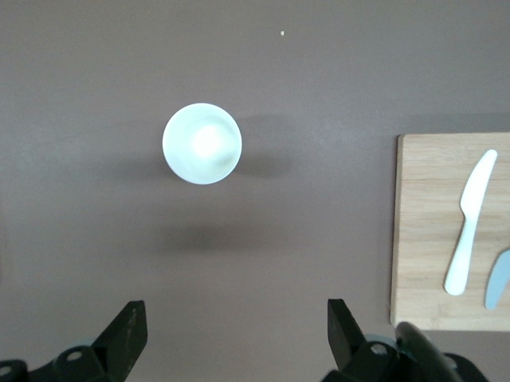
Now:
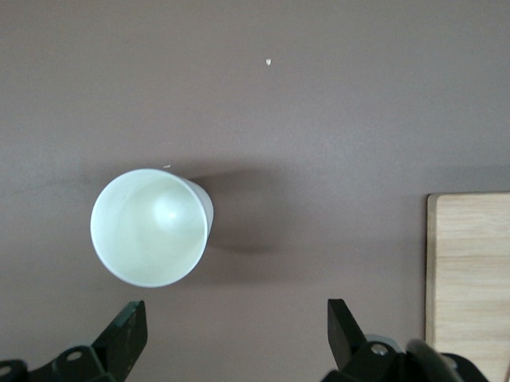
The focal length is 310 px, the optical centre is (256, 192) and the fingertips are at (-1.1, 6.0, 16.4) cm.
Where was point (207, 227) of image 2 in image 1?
[238, 153]
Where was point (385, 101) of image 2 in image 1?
[369, 64]
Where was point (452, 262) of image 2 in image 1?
[412, 183]
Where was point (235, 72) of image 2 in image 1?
[257, 41]
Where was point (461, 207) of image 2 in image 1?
[421, 143]
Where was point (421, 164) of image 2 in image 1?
[395, 112]
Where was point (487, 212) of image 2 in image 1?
[439, 146]
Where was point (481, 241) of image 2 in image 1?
[434, 168]
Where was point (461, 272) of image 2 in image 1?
[419, 191]
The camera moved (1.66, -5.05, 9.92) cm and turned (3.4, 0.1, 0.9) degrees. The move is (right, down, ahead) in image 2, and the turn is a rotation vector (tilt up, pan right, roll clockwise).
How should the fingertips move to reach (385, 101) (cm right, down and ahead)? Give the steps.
Match in image 1: (369, 64)
Lens distortion: small
Corrected for the turn = (369, 64) rotated by (-3.4, -0.1, -0.9) degrees = (364, 83)
Shift in x = 364 - 385 = -21 px
Pixels from centre = 364 - 256 = 108 px
Depth = (focal length * move right - pixels from centre * move ahead) / shift = (310 * 1.66 - 108 * 9.92) / (-21) = (514.6 - 1071.36) / (-21) = -556.76 / (-21) = 26.5 cm
Right of the camera = (x - centre x) * depth / focal length = (385 - 256) * 26.5 / 310 = 11.0 cm
Down from the camera = (y - centre y) * depth / focal length = (101 - 192) * 26.5 / 310 = -7.8 cm
Offset = (right, down, depth) - fingertips = (11.0, -7.8, 26.5) - (-1.1, 6.0, 16.4) = (12.1, -13.8, 10.1) cm
Would the fingertips close on that exact spot? no
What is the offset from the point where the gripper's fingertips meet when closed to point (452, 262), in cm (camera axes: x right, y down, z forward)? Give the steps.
Match in image 1: (412, 183)
Lens distortion: small
Corrected for the turn = (412, 183) rotated by (-3.4, -0.1, -0.9) degrees = (411, 199)
Shift in y = 199 - 262 = -63 px
Pixels from centre = 199 - 192 = 7 px
Depth = (focal length * move down - pixels from centre * move ahead) / shift = (310 * (-5.05) - 7 * 9.92) / (-63) = (-1565.5 - 69.44) / (-63) = -1634.94 / (-63) = 26.0 cm
Right of the camera ≈ 16.6 cm
Down from the camera ≈ 6.0 cm
Offset = (right, down, depth) - fingertips = (16.6, 6.0, 26.0) - (-1.1, 6.0, 16.4) = (17.7, 0.0, 9.6) cm
Would the fingertips close on that exact spot? no
